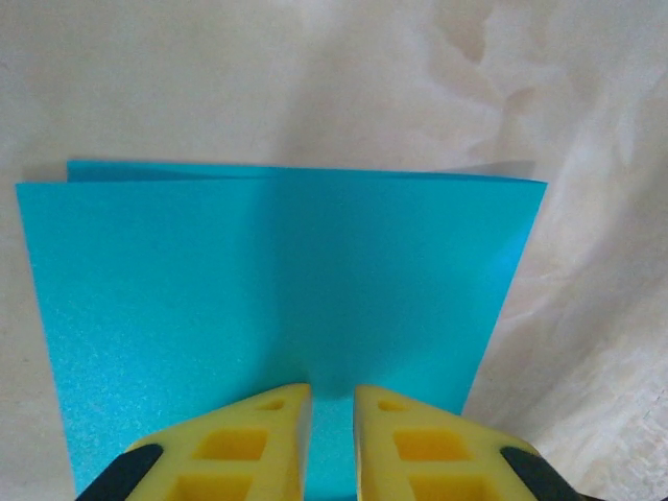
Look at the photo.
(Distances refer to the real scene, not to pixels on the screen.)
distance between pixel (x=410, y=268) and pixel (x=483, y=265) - 1 inch
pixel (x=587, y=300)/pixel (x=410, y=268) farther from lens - pixel (x=587, y=300)
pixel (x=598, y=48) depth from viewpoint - 4 inches
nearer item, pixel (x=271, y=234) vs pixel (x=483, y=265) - pixel (x=271, y=234)
